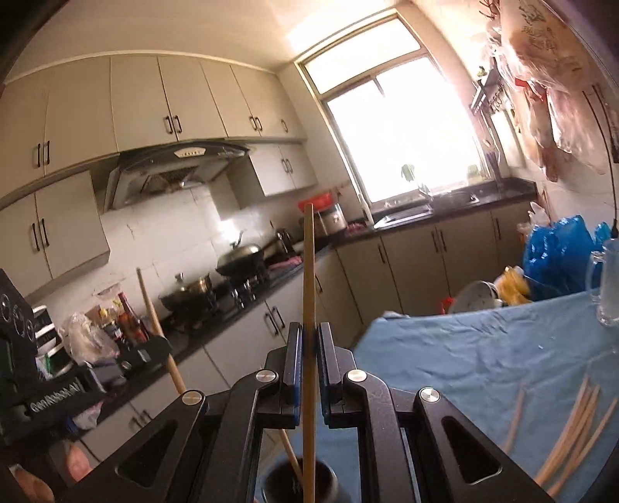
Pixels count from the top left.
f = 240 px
How far back from the lens is the surface at [349, 145]? Roughly is fine. -> Around 192 cm.
If you measured from the camera, how much farther would the surface at [317, 94] be than the blue cloth at pixel [464, 348]? Roughly is fine. -> 145 cm more distance.
Which one is closer to the lens, the surface at [371, 186] or the surface at [438, 336], in this image? -> That would be the surface at [438, 336].
Given the surface at [165, 368] and the surface at [207, 90], return the one farther from the camera. -> Probably the surface at [207, 90].
Estimate how far the surface at [378, 375] lies from the blue cloth at pixel [464, 348] in the physical scene. Roughly is fine. -> 18 cm
How far off is the surface at [378, 375] from whoever took this picture? Roughly is fine. -> It's about 42 cm away.
